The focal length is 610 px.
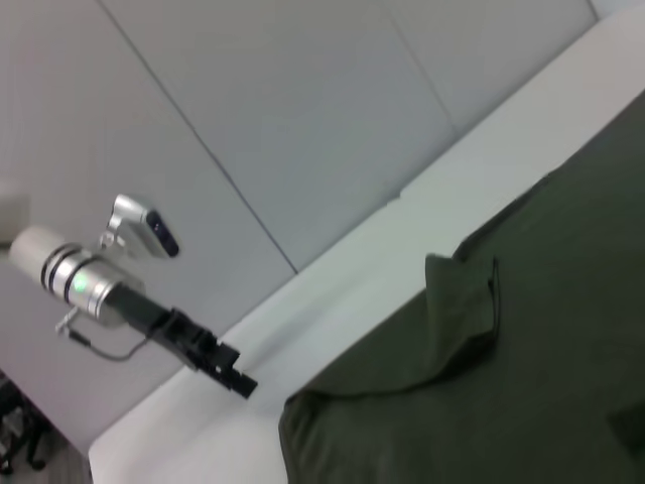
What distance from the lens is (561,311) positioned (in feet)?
1.55

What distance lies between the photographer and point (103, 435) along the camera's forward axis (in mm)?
844

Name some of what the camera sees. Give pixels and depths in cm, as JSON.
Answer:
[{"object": "shirt", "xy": [504, 383], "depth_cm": 44.0}]

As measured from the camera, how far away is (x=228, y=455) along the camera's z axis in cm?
60.0

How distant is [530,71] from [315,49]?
1.397 ft

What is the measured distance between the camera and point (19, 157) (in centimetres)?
81.2

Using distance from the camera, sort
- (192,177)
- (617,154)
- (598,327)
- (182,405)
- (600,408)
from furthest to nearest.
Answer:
(192,177)
(182,405)
(617,154)
(598,327)
(600,408)

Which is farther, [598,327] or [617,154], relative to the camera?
[617,154]

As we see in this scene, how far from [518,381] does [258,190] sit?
0.60m

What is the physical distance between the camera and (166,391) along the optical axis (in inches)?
33.40

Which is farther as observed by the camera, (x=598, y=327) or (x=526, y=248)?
(x=526, y=248)

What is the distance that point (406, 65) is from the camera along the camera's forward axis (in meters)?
1.04

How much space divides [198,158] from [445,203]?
0.37m

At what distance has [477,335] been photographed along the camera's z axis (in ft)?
1.60

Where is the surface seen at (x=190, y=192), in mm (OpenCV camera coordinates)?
(-204, -77, 909)

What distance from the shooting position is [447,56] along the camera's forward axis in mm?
1071

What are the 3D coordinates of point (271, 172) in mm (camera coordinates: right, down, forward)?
(-89, -111, 957)

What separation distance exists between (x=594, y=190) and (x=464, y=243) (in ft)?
0.45
